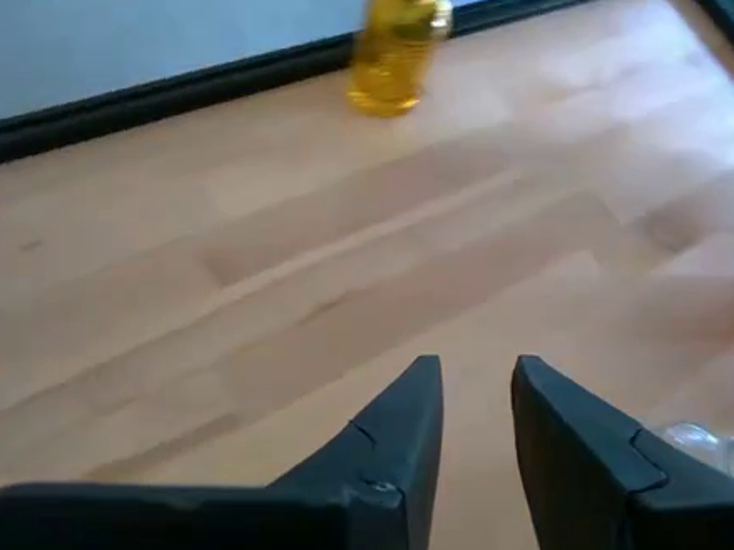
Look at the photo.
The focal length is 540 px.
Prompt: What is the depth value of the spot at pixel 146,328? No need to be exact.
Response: roughly 0.37 m

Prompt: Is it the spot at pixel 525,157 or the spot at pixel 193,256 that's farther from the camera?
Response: the spot at pixel 525,157

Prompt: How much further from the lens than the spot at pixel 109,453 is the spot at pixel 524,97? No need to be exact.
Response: roughly 0.20 m

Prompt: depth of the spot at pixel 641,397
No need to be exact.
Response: roughly 0.44 m

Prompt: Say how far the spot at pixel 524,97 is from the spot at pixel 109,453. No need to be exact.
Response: roughly 0.47 m

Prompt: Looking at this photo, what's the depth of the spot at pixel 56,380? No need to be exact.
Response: roughly 0.35 m

